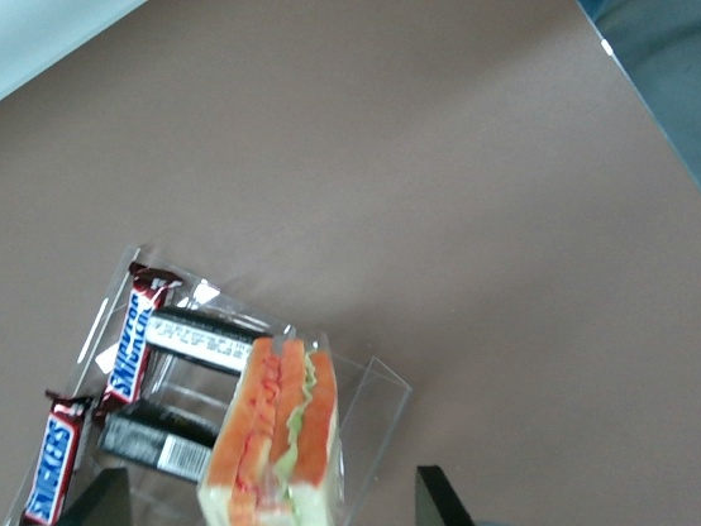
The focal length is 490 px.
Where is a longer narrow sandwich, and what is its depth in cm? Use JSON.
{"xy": [270, 483], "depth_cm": 19.2}
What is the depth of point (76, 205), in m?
0.446
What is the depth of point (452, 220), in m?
0.435
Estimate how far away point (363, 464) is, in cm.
43.7
